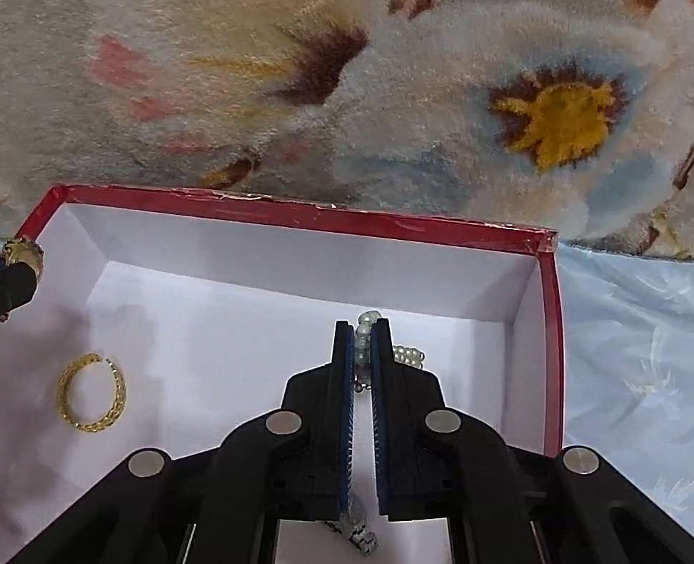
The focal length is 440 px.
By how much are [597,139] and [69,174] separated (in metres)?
0.368

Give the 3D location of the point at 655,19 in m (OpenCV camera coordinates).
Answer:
(0.134, -0.109, 0.131)

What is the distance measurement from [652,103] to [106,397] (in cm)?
37.4

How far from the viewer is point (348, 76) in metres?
0.196

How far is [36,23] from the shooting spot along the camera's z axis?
6.87 inches

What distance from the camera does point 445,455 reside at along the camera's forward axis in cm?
7.6

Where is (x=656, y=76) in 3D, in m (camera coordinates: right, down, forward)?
(0.148, -0.093, 0.155)

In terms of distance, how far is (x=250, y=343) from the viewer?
0.283 m

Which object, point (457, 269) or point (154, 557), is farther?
point (457, 269)

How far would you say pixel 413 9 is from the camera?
16.1 cm

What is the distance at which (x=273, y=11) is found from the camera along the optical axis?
0.168m

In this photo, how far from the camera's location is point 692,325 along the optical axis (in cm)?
22.5

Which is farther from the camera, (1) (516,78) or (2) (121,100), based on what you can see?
(2) (121,100)

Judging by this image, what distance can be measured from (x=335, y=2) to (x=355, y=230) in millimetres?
112

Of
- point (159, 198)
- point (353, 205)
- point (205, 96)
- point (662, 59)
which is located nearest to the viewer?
point (662, 59)

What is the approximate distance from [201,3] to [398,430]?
0.629 feet

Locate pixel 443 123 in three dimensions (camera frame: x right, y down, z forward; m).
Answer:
(0.050, -0.081, 0.214)

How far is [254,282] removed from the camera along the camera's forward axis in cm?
29.7

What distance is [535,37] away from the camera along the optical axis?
0.517 ft

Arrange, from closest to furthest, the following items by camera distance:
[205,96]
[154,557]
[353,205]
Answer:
[154,557]
[205,96]
[353,205]

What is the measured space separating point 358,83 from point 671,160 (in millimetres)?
188

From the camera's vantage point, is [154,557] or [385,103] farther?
[385,103]

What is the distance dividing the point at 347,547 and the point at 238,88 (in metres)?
0.248
